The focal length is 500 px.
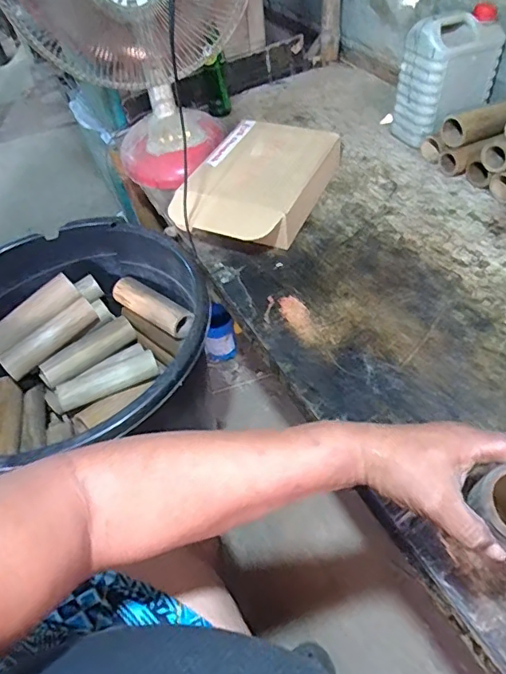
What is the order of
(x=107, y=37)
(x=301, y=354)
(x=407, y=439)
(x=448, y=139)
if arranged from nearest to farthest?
1. (x=407, y=439)
2. (x=301, y=354)
3. (x=107, y=37)
4. (x=448, y=139)

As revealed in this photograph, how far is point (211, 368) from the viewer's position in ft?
4.445

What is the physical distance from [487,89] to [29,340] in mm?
992

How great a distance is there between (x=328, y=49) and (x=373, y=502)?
1.151 metres

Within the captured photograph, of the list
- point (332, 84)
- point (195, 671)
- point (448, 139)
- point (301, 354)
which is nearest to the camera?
point (195, 671)

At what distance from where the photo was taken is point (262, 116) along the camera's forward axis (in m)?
1.129

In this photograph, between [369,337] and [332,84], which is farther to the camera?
[332,84]

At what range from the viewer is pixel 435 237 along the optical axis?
80.5 cm

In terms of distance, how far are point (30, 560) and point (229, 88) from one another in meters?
1.110

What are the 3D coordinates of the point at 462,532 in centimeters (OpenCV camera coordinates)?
(14.4, 13.2, 36.7)

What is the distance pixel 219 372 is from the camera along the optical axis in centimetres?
134.6

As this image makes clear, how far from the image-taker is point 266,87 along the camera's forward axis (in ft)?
3.908

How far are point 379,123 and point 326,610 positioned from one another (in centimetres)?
98.0

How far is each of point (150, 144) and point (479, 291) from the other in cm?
66.9

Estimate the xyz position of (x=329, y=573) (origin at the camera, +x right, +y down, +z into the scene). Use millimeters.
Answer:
(143, 437, 1011)

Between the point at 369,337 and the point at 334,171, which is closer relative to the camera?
the point at 369,337

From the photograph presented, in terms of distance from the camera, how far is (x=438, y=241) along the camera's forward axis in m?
0.797

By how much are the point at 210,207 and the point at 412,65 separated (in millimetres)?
481

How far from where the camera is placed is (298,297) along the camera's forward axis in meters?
0.747

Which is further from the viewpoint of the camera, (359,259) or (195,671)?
(359,259)

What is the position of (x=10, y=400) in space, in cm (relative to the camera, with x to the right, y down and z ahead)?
(-45.5, 11.5, 96.7)

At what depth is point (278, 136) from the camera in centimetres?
90.8

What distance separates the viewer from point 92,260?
0.994 metres
